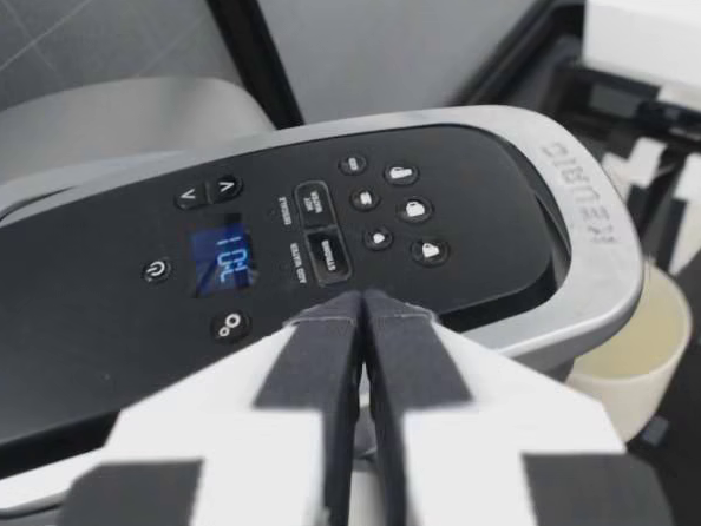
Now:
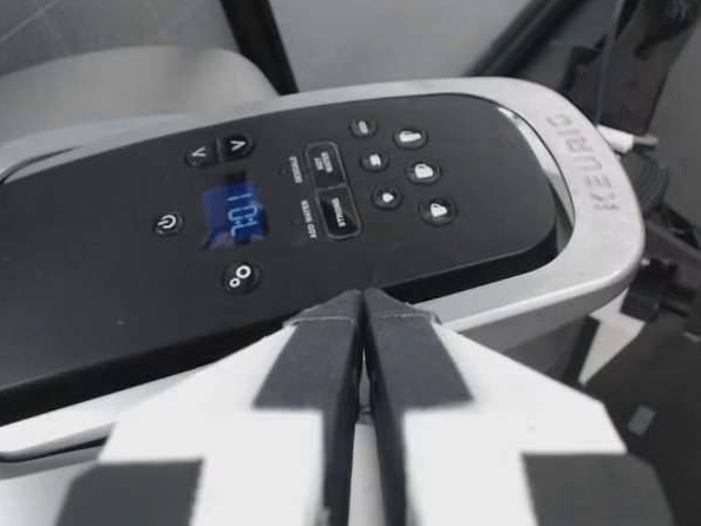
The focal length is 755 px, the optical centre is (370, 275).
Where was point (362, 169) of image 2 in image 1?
[353, 208]
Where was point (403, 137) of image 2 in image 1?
[393, 173]
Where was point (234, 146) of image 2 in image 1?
[223, 188]
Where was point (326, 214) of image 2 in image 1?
[316, 257]
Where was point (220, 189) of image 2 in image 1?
[209, 232]
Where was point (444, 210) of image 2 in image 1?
[436, 250]
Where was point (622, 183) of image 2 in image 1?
[620, 214]
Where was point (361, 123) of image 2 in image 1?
[351, 159]
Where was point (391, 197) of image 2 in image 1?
[382, 237]
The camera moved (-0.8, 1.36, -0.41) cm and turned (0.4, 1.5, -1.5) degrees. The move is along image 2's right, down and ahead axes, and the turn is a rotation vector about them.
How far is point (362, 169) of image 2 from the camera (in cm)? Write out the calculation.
Match in image 1: (353, 208)
Lens distortion: small
With the camera's turn undone = (353, 208) rotated by (-0.4, -1.5, 1.5) degrees = (335, 213)
Shift in y = 213 - 169 = 44 px
Pixels from centre = 213 - 275 = -62 px
Depth = (focal length * move down - pixels from centre * move ahead) / shift = (755 * 1.36 - (-62) * (-0.41)) / 44 = (1026.8 - 25.42) / 44 = 1001.38 / 44 = 22.8 cm
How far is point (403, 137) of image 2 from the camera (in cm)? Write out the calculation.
Match in image 1: (393, 173)
Lens distortion: small
With the camera's turn undone = (393, 173) rotated by (-0.4, -1.5, 1.5) degrees = (376, 179)
Shift in y = 179 - 137 = 42 px
Pixels from centre = 179 - 275 = -96 px
Depth = (focal length * move down - pixels from centre * move ahead) / shift = (755 * 1.36 - (-96) * (-0.41)) / 42 = (1026.8 - 39.36) / 42 = 987.44 / 42 = 23.5 cm
